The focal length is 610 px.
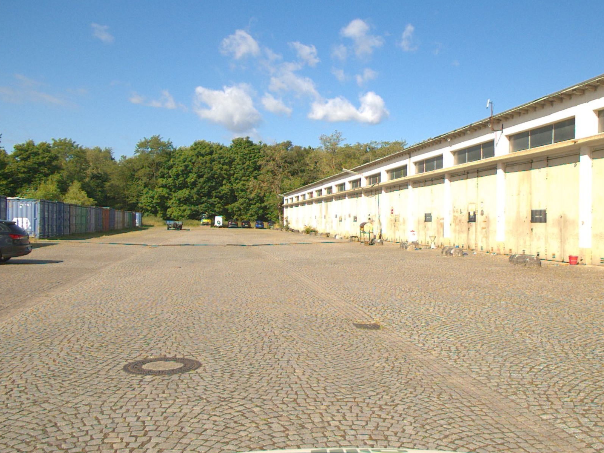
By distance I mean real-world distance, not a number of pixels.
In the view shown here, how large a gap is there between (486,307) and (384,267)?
873 cm

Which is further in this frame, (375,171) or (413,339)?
(375,171)

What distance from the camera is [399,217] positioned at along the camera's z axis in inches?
1582

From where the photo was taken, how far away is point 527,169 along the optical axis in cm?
2354

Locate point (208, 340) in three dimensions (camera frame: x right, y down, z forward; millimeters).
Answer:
(-1183, 1380, 7812)

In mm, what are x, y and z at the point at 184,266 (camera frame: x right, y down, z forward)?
(-3809, 1248, 20039)

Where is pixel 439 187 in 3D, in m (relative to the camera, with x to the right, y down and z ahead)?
(7.47, -2.02, 32.90)

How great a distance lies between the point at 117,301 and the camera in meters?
11.7

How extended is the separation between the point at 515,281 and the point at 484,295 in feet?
9.95

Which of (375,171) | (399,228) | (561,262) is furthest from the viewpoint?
(375,171)

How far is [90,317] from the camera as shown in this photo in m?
9.98

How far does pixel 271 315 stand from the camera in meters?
10.0

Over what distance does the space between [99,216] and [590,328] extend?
6291cm

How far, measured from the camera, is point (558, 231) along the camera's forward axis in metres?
21.4

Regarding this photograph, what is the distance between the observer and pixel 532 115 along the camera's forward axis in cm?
2295

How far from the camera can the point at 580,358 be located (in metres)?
6.86

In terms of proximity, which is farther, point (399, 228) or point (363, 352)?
point (399, 228)

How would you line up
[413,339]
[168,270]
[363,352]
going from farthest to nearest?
1. [168,270]
2. [413,339]
3. [363,352]

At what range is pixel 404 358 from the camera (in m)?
7.14

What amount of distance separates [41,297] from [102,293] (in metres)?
1.24

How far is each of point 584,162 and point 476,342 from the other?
14136 mm

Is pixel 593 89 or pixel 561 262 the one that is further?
pixel 561 262

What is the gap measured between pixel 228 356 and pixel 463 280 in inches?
386
